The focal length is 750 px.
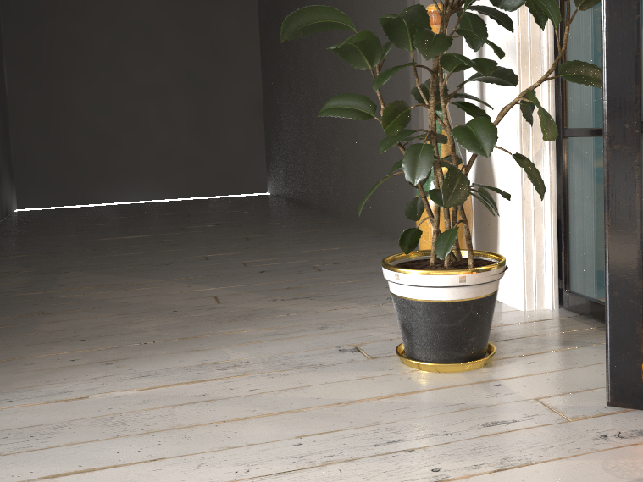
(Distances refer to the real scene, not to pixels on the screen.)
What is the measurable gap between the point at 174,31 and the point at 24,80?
1615 millimetres

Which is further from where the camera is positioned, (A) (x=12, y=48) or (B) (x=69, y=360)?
(A) (x=12, y=48)

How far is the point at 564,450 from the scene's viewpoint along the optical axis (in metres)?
1.57

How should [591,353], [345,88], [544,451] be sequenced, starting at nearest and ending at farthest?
[544,451], [591,353], [345,88]

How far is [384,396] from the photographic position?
6.34 ft

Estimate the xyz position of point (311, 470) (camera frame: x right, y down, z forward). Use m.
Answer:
(-0.02, 0.46, 1.54)

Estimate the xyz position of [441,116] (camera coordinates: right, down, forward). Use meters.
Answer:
(0.44, -0.46, 2.73)

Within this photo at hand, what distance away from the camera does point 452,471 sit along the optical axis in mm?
1502

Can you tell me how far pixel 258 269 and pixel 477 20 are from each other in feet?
6.44

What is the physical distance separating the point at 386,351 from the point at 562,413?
67cm

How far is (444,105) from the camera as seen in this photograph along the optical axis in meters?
2.05

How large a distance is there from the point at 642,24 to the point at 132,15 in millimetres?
7137

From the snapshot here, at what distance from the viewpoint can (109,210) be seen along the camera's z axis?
730 cm

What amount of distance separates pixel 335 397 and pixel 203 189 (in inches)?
261

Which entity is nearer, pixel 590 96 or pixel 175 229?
pixel 590 96

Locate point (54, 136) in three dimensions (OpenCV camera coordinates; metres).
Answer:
(-2.79, -1.09, 7.87)

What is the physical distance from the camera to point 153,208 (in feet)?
23.8

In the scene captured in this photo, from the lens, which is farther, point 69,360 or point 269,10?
point 269,10

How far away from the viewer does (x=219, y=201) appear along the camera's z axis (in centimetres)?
777

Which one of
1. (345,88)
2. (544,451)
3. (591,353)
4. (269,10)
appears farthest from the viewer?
(269,10)

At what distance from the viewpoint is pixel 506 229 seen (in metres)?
2.77

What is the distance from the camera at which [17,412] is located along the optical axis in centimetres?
197

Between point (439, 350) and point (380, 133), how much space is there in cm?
281
